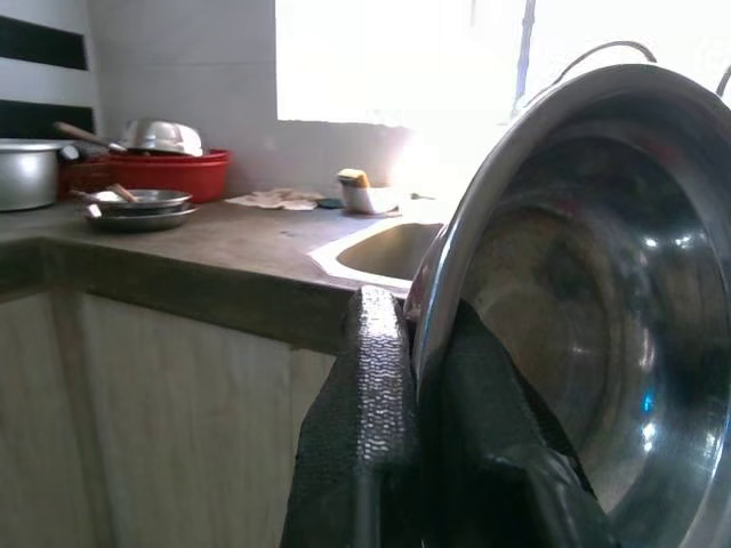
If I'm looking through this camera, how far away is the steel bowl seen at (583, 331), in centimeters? ~15.6 centimeters
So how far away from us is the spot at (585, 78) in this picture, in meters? ~0.089 meters
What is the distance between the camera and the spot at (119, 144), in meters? ~0.946 meters
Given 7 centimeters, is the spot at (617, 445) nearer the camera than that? nope
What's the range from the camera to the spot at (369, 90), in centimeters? ~106.2 centimeters
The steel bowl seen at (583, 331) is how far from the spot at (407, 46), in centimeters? ~98.7 centimeters
